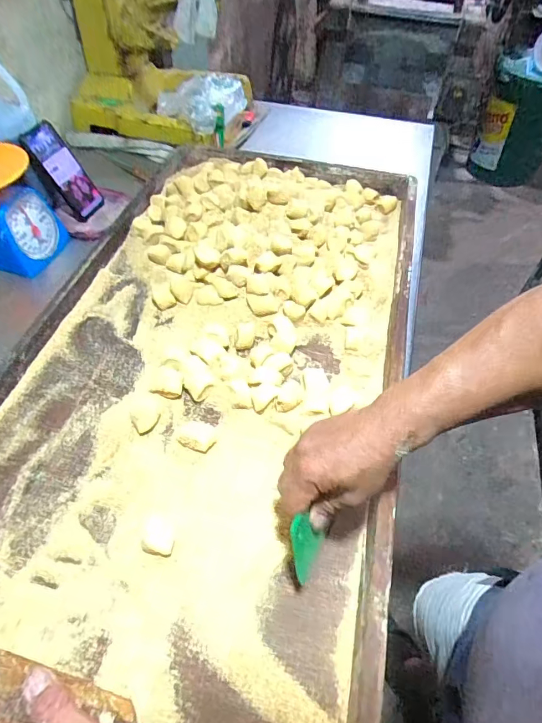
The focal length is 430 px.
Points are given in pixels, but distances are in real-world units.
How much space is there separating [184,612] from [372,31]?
2.290 metres

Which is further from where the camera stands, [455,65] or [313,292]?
[455,65]

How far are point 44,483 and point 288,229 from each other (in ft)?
1.671

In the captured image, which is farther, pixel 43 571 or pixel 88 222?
pixel 88 222

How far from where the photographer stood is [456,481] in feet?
4.362

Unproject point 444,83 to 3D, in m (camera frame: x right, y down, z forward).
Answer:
(0.831, -1.330, 2.079)

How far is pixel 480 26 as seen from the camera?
5.897ft

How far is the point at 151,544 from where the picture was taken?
466 millimetres

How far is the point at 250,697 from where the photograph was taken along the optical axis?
1.279 feet

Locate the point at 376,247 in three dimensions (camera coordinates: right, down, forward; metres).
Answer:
(0.189, -0.206, 0.779)

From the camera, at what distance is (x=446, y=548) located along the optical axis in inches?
49.30

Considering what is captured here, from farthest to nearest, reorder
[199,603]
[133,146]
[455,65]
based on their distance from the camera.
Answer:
[455,65] > [133,146] > [199,603]

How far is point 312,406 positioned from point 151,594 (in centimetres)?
28.1

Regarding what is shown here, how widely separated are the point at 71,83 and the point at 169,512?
3.278ft

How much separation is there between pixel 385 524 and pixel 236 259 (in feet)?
1.410

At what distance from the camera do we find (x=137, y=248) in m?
0.779

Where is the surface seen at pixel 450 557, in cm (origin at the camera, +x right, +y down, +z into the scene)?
(51.1, 55.9, 123.6)

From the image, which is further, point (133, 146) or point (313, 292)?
point (133, 146)

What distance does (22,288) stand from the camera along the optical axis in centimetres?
75.8

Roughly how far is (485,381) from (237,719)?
36.3 cm

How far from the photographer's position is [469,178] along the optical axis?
2.515m

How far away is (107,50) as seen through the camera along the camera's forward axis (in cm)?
101.1

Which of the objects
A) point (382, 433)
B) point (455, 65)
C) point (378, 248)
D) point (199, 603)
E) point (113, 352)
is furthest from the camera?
point (455, 65)
